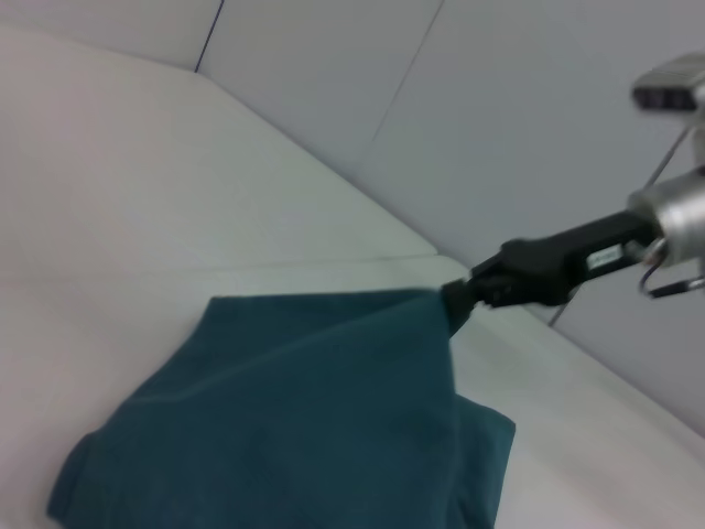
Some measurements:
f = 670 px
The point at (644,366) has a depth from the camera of 32.4 in.
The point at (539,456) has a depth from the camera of 22.2 in.
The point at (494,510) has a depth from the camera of 18.2 in.
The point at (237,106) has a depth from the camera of 44.9 in.
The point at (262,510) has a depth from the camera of 14.2 in.
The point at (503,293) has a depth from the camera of 21.0 in.
